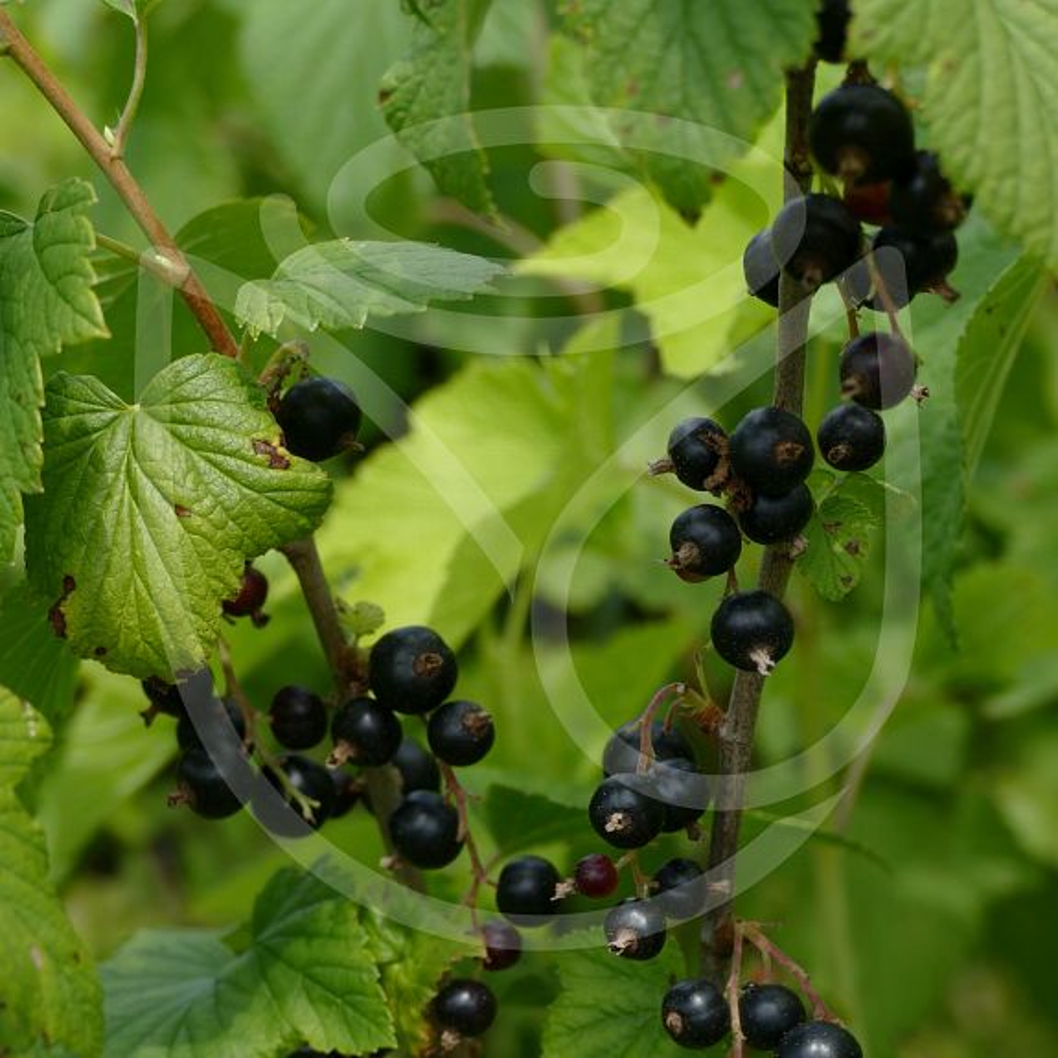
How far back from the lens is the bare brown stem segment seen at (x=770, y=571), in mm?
~337 millimeters.
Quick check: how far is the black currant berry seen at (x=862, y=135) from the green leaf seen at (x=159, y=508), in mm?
~109 millimeters.
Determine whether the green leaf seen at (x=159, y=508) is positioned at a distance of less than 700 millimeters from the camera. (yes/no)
Yes.
